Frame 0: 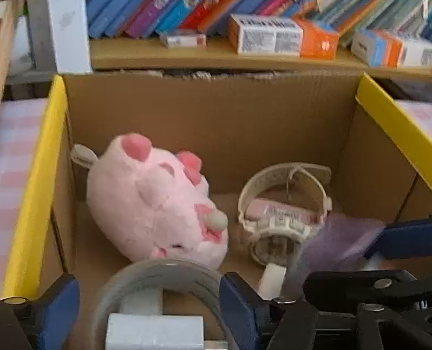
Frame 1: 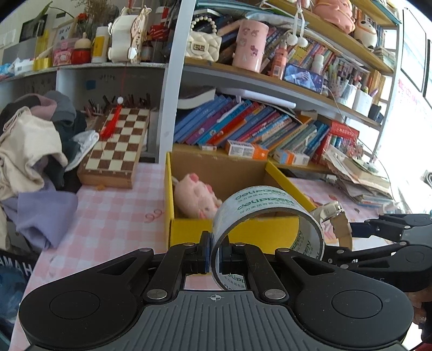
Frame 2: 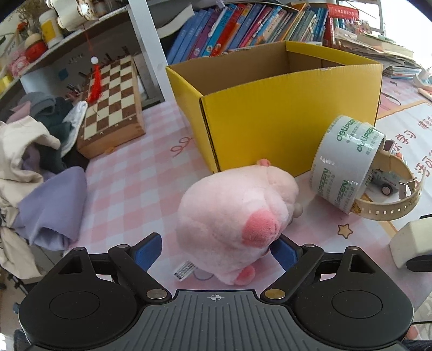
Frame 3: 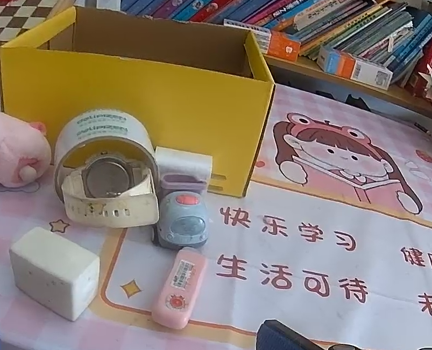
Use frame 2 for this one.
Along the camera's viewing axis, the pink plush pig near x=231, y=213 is 11 cm out.
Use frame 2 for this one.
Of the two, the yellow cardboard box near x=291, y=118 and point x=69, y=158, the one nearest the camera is the yellow cardboard box near x=291, y=118.
